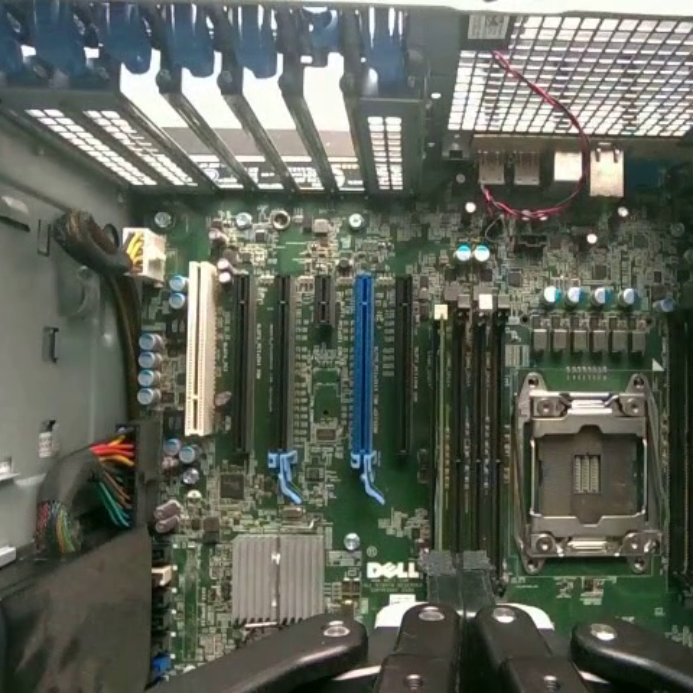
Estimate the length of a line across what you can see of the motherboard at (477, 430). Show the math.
Physical size ≈ 27.0 cm
Endpoints: (165, 441), (683, 423)
Size in the image = √((683 − 165)² + (441 − 423)²) = 518 px
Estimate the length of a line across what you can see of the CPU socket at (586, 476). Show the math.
Physical size ≈ 8.5 cm
Endpoints: (586, 393), (586, 556)
Size in the image = 556 − 393 = 163 px
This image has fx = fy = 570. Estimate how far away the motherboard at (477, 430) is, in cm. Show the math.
Distance from the camera = focal length × physical size ÷ size in the image = 570 × 27.0 ÷ 518 = 29.7 cm
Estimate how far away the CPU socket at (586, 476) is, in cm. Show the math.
Distance from the camera = focal length × physical size ÷ size in the image = 570 × 8.5 ÷ 163 = 29.7 cm
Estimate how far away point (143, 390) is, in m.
0.286
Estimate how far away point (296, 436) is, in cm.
29.6
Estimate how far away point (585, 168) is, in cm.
28.0
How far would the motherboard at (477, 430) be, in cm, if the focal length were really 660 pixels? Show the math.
Distance from the camera = focal length × physical size ÷ size in the image = 660 × 27.0 ÷ 518 = 34.4 cm
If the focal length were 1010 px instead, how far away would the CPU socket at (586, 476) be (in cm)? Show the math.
Distance from the camera = focal length × physical size ÷ size in the image = 1010 × 8.5 ÷ 163 = 52.7 cm
